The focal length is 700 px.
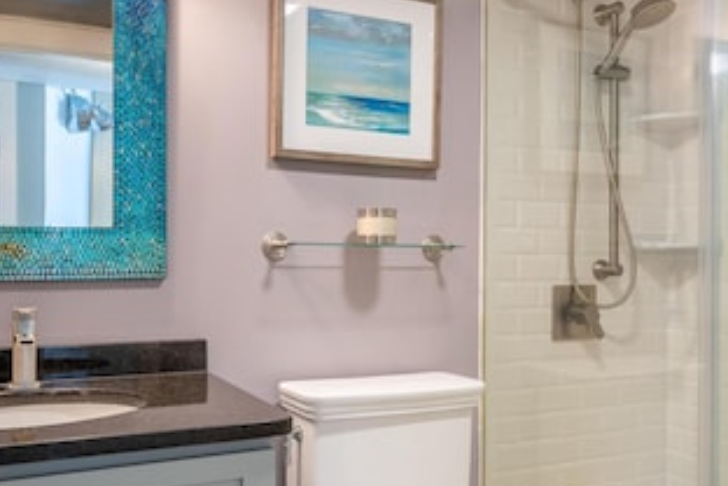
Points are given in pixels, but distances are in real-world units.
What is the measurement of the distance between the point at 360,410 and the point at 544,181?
35.7 inches

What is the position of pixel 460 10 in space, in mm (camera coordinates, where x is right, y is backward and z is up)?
(259, -1992, 617)

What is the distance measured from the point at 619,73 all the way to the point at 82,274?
4.95 feet

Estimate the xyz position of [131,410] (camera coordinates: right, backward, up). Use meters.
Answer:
(-0.43, -1.23, -0.31)

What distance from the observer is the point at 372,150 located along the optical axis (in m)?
1.83

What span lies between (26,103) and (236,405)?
816mm

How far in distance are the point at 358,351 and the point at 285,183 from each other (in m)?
0.46

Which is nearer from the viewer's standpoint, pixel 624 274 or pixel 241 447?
pixel 241 447

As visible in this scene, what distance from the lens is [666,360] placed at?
1.84 meters

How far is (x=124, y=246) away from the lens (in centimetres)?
155

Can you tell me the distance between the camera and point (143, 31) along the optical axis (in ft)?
5.28

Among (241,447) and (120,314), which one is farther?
(120,314)

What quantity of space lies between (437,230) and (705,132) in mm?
671

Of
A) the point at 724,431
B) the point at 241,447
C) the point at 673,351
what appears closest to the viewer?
the point at 241,447

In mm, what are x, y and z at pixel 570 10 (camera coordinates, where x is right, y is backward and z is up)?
(565, -2031, 626)

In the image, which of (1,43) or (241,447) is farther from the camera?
(1,43)

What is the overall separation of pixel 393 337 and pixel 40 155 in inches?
37.2

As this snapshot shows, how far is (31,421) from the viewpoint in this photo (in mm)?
1298

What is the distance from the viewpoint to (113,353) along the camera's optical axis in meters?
1.51

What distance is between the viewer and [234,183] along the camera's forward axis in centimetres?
168

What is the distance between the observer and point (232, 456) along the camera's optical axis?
3.56 ft

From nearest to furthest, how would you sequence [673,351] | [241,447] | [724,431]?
1. [241,447]
2. [724,431]
3. [673,351]

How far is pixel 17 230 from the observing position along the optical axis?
4.83 feet
